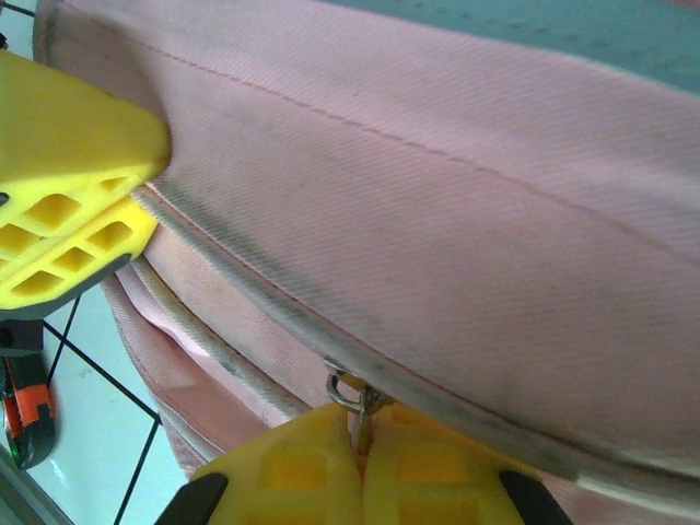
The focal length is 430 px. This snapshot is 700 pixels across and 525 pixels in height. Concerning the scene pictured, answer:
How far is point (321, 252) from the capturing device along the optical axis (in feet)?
0.27

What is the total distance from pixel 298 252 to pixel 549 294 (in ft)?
0.15

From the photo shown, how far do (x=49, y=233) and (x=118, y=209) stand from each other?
0.056 ft

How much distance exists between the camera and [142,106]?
4.54 inches

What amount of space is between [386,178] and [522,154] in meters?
0.02

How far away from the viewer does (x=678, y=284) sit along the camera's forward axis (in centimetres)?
5.8

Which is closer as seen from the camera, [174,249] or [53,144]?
[53,144]

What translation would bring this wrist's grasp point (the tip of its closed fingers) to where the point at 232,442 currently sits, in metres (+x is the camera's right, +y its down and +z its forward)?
(-0.040, 0.022, 0.045)

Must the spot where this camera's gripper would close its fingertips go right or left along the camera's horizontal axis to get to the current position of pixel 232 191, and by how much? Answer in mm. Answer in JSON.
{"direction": "left", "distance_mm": 28}

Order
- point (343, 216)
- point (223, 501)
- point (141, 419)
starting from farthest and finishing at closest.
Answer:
1. point (141, 419)
2. point (343, 216)
3. point (223, 501)

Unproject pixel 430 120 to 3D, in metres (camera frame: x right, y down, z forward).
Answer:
(0.014, -0.025, 0.075)

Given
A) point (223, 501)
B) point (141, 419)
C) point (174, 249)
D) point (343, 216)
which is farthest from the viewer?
point (141, 419)

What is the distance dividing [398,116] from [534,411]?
2.12 inches

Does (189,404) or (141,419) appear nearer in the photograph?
(189,404)

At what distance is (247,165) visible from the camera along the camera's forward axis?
0.09 m

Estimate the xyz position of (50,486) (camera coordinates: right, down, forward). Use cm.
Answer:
(-20.2, 14.8, 28.9)

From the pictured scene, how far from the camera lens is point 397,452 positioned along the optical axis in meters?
0.07

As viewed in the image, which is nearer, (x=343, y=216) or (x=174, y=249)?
(x=343, y=216)

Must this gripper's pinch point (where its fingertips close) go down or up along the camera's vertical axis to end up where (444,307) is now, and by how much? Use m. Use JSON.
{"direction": "up", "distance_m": 0.028}

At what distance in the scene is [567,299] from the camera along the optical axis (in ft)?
0.21

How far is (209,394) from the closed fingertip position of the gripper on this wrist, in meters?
0.07

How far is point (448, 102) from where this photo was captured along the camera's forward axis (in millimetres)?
73

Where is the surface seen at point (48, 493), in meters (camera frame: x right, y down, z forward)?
(-0.203, 0.153, 0.289)

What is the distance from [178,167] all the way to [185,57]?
2.7cm

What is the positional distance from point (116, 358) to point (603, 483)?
0.924 ft

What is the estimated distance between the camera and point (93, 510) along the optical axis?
27.1 centimetres

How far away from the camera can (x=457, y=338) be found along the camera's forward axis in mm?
70
